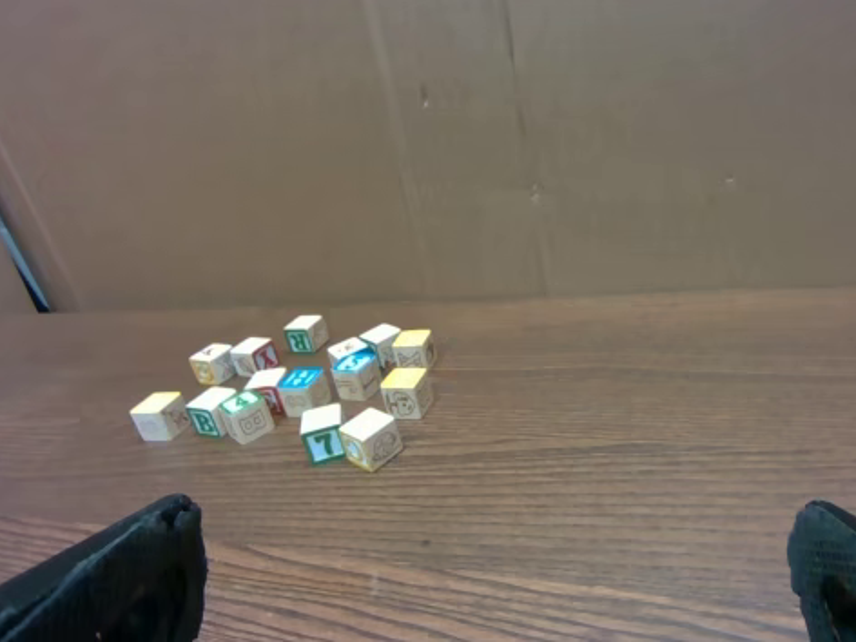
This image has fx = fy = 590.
Can you estimate how wide the white cube at (x=372, y=439) actually is? Answer in a sentence. Answer: Width-wise, the white cube at (x=372, y=439) comes in at 4.2 centimetres.
